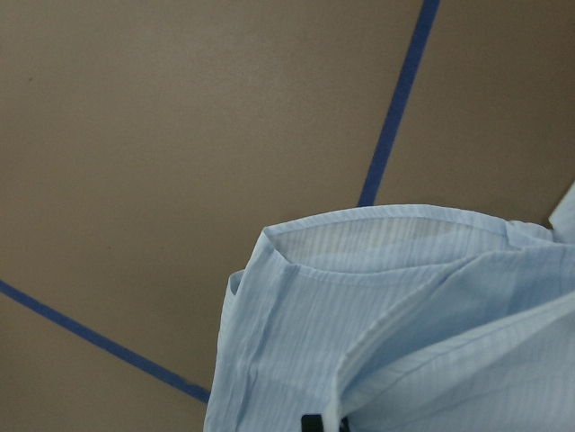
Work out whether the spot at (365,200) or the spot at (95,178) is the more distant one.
The spot at (95,178).

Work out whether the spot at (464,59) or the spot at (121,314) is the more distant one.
The spot at (121,314).

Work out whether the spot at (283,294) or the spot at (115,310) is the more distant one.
The spot at (115,310).

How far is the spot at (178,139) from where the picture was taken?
0.321 m.

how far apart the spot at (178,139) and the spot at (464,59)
0.208 m.

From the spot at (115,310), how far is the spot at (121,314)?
0.007 m.

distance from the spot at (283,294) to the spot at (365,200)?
0.083 m.

